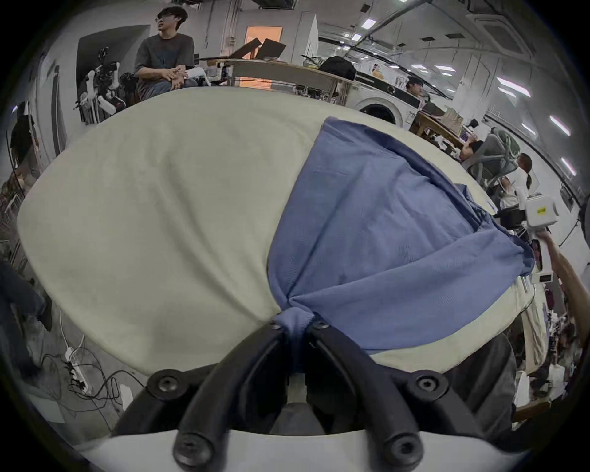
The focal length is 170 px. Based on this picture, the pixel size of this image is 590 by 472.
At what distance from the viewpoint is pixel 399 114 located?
101.6 cm

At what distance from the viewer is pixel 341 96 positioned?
1.019m

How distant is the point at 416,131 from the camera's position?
1.132 metres

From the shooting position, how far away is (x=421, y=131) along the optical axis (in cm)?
110.4

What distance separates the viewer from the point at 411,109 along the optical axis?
0.955 meters

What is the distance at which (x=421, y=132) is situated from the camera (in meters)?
1.109

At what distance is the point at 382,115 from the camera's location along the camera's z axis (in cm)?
108.0

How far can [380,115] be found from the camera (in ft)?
3.544

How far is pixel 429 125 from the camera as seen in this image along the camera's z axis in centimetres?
100.0
